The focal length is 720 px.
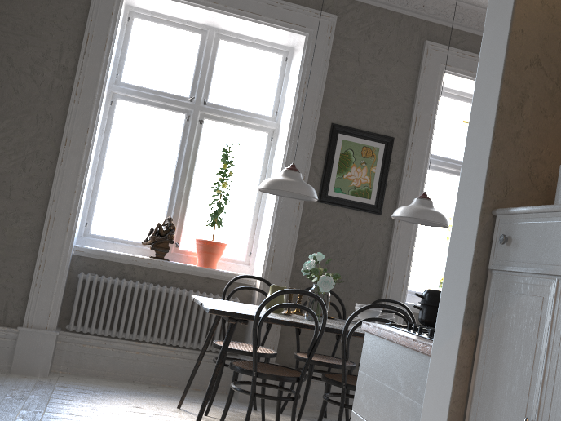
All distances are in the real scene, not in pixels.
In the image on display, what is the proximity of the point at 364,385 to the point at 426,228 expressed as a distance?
727 centimetres

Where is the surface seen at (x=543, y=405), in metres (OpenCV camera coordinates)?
(0.62, 0.46, 1.68)

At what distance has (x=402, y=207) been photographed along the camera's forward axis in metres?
4.59

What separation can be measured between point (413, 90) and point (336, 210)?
1141 millimetres

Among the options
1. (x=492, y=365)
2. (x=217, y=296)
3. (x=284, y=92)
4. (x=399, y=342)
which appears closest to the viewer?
(x=492, y=365)

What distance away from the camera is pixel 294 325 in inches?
159

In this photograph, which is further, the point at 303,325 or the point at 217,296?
the point at 217,296

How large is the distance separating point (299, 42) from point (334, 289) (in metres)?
1.94

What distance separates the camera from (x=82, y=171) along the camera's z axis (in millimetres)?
5082

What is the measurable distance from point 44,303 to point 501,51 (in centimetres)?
381

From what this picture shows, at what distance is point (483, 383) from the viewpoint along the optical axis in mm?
1957

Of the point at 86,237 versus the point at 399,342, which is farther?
the point at 86,237

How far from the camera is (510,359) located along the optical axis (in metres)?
1.85

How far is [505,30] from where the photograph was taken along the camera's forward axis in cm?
213

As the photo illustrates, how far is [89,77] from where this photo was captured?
16.8ft

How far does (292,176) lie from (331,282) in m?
0.69

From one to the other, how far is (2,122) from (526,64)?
12.8 ft

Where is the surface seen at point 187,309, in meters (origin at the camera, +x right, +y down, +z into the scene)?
(-0.68, 0.73, 5.34)

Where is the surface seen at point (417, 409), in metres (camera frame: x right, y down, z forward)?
(0.45, 0.65, 2.34)

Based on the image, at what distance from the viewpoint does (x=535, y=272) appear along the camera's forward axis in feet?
5.92

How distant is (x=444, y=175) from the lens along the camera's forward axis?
9.99m

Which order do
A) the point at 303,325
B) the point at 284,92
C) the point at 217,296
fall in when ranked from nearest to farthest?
the point at 303,325, the point at 217,296, the point at 284,92

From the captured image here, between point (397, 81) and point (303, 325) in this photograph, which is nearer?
point (303, 325)
